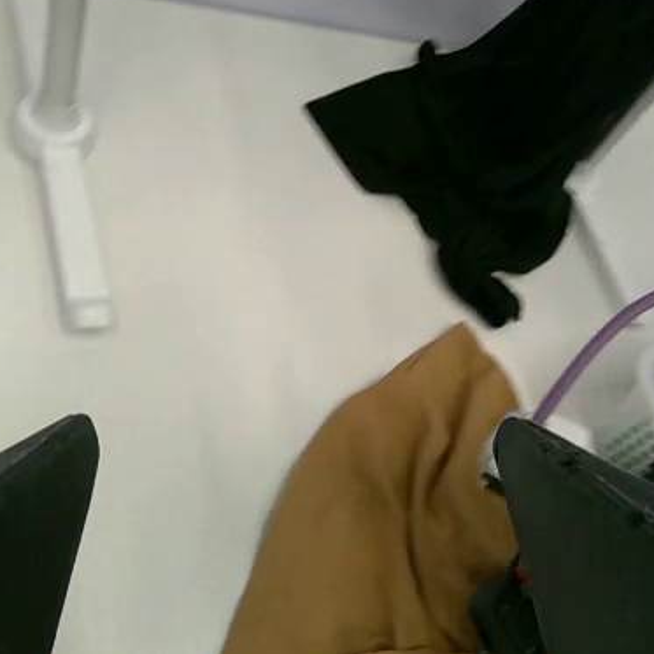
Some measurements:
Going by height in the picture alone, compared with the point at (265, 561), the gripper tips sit higher.
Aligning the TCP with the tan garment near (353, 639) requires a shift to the right.
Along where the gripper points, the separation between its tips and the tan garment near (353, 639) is 5.7 cm.
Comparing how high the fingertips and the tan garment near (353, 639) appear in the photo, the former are higher.
